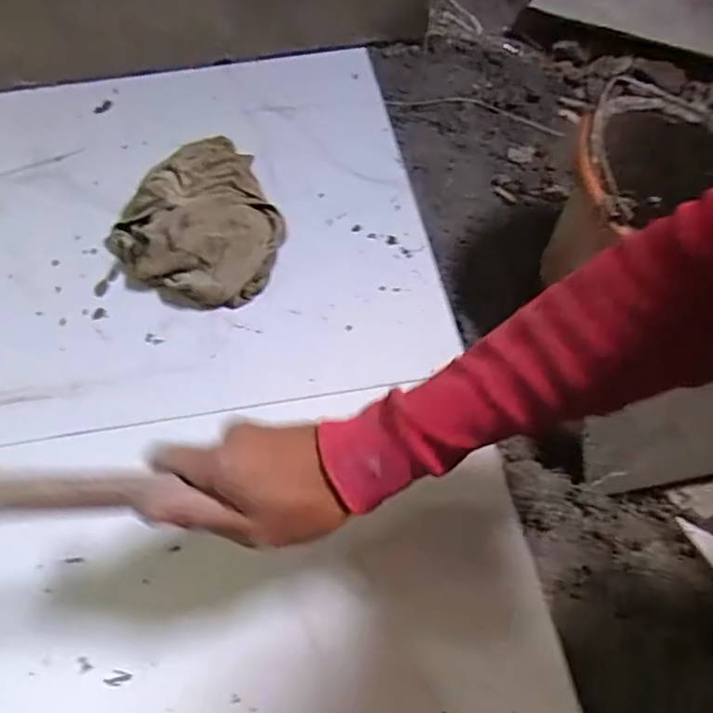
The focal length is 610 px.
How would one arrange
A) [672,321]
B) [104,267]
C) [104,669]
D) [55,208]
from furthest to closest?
[55,208] > [104,267] > [104,669] > [672,321]

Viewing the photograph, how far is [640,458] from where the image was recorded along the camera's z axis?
526 millimetres

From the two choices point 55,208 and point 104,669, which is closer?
point 104,669

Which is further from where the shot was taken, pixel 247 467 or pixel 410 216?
pixel 410 216

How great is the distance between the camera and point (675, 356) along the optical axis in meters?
0.321

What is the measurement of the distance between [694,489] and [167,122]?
2.374ft

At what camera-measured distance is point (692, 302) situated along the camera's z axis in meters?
0.298

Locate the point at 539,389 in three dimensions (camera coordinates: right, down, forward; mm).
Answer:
(98, 18, 327)

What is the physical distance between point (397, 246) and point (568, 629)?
0.384m

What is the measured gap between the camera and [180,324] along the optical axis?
0.587 meters

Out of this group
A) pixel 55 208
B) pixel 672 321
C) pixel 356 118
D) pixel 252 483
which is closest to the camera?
pixel 672 321

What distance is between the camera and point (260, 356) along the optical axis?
55.8cm

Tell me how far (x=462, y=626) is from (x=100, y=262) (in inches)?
19.59

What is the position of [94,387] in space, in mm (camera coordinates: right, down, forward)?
(-234, 28, 545)

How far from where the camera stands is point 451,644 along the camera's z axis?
1.349ft

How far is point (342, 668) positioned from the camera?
1.322 ft

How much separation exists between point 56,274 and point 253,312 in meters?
0.224

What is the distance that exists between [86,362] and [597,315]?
45.1 centimetres

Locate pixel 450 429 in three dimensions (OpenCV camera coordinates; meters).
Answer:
(0.052, 0.041, 0.339)

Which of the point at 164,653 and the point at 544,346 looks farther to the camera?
the point at 164,653

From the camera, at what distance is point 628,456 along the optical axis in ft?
1.712

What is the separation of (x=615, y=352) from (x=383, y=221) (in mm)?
379

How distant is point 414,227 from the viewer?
2.131 feet
